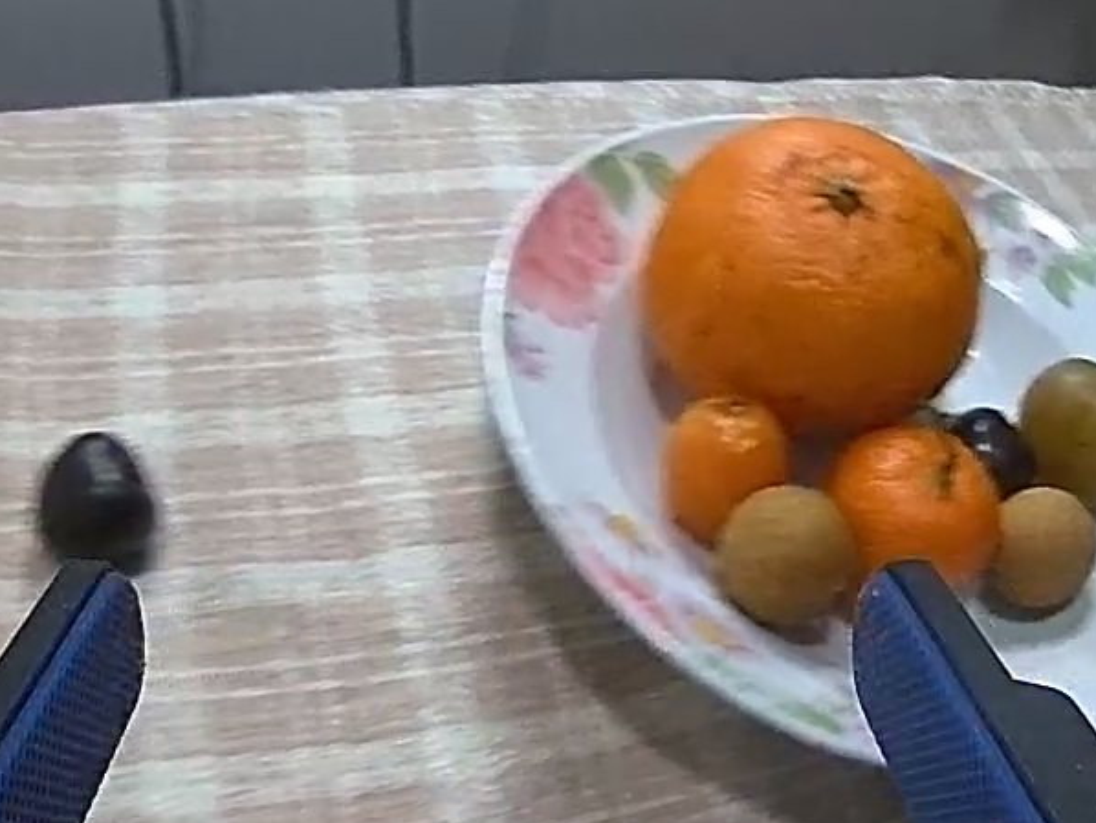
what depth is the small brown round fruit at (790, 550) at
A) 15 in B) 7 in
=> B
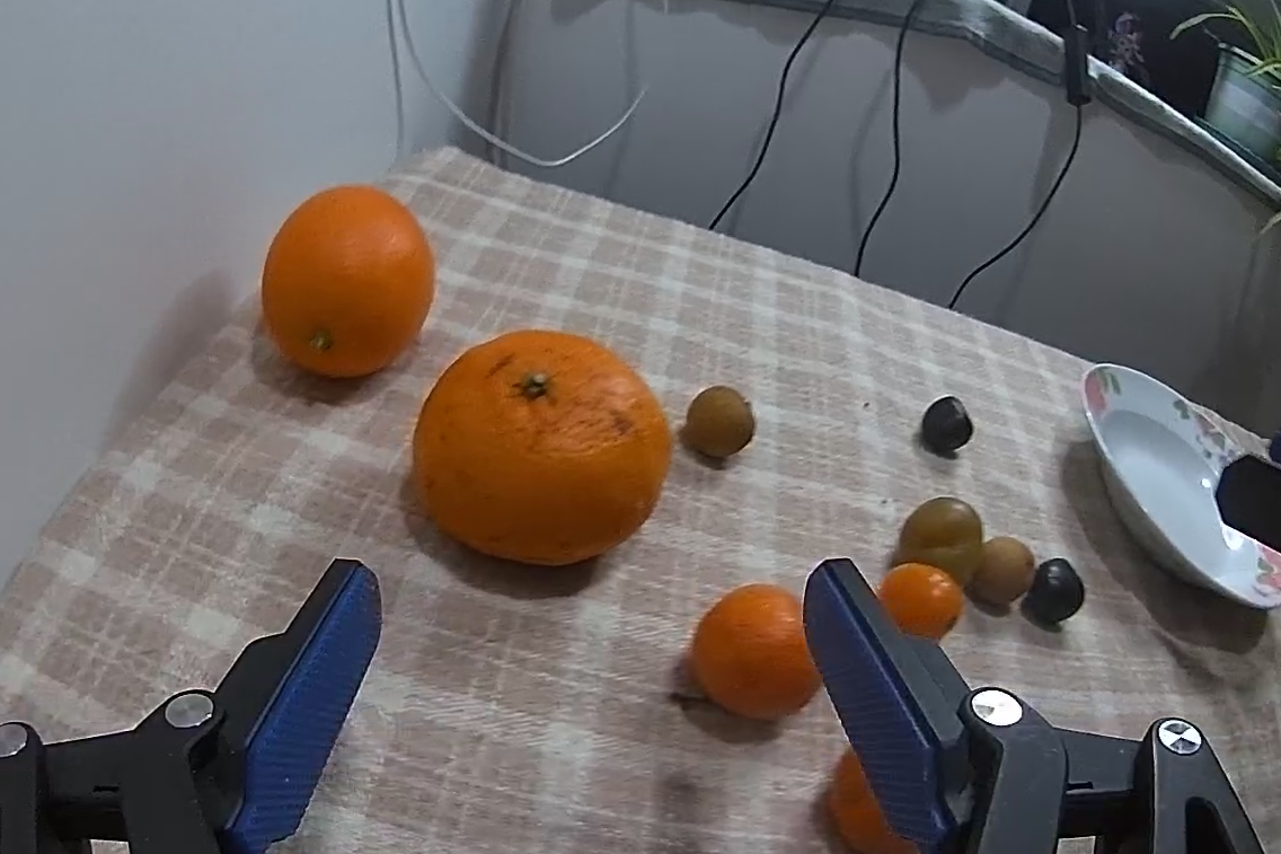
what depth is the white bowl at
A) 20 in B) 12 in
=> B
